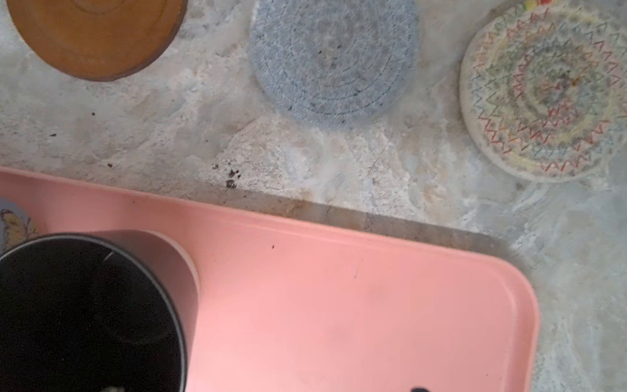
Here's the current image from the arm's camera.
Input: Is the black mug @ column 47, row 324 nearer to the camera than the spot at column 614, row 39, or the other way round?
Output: black mug @ column 47, row 324
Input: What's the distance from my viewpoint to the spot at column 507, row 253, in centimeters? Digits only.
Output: 27.4
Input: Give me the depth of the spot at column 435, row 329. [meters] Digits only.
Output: 0.266
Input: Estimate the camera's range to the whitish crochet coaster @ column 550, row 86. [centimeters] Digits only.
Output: 26.7
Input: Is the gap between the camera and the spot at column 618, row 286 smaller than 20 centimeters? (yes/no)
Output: no
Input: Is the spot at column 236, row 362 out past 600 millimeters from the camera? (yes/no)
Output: no
